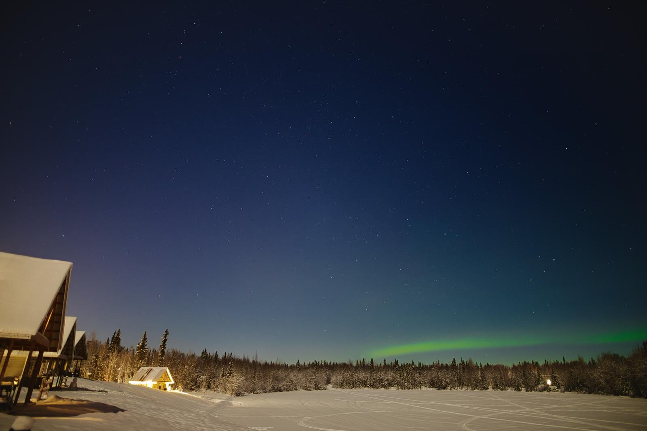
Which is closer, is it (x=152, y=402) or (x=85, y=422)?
(x=85, y=422)

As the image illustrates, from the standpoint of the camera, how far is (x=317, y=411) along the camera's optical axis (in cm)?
3975

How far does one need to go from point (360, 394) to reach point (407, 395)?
1144cm

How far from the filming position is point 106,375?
64812mm

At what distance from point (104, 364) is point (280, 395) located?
39.2 meters

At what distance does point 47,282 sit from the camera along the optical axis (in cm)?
1330

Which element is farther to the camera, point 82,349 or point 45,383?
point 82,349

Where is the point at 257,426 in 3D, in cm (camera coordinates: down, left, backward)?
(1562, 486, -2406)

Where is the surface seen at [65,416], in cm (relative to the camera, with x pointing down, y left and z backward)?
(739, 947, -1196)

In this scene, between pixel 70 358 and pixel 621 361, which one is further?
pixel 621 361

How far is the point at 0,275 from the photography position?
12.9 metres

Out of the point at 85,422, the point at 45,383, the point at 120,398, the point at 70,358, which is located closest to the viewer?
the point at 85,422

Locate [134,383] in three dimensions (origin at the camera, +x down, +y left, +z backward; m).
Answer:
(28.50, 32.13, -55.22)

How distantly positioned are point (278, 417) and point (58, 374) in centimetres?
1948

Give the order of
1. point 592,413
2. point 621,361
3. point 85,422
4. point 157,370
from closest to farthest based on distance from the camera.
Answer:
point 85,422, point 592,413, point 157,370, point 621,361

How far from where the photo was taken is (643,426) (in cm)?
2673

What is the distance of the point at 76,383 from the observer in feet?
89.5

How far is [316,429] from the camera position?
24.8 m

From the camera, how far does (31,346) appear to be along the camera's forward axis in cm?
1394

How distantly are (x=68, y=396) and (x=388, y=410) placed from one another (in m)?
35.4

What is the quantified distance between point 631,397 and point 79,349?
93.6m

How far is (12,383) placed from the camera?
44.7ft

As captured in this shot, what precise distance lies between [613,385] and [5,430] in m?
101
